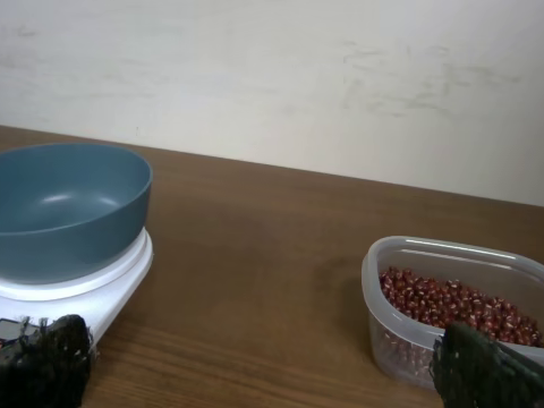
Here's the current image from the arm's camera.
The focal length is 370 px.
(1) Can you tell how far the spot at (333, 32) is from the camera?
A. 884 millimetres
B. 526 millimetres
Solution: B
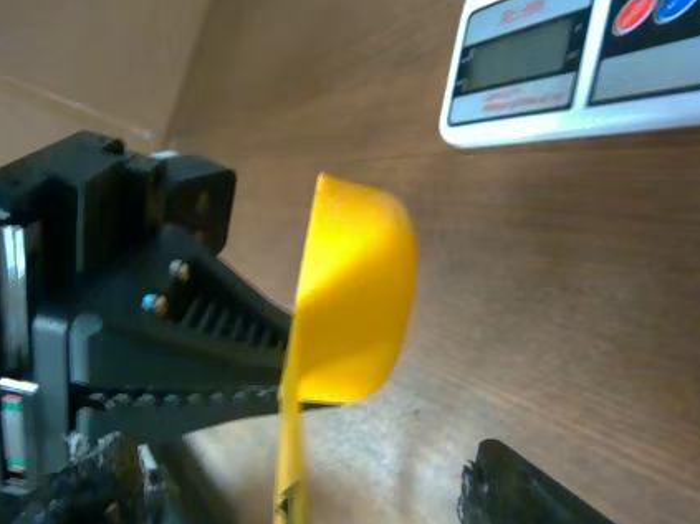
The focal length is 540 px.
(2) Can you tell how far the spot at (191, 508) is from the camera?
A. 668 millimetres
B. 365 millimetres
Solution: B
